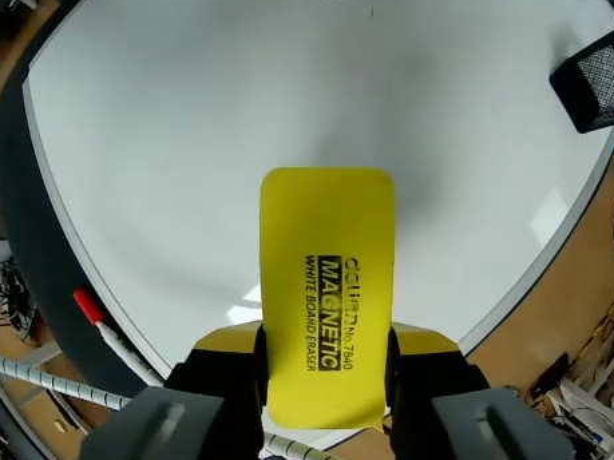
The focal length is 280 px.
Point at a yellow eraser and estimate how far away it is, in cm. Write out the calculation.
Location: (327, 218)
Opposite edges: (262, 298), (391, 298)
Apparent span = 391 − 262 = 129 px
Actual span ≈ 4.5 cm
Distance = focal length × actual span / apparent span = 280 × 4.5 / 129 = 9.8 cm
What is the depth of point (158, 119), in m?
0.191
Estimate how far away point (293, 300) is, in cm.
9.2
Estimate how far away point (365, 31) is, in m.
0.196
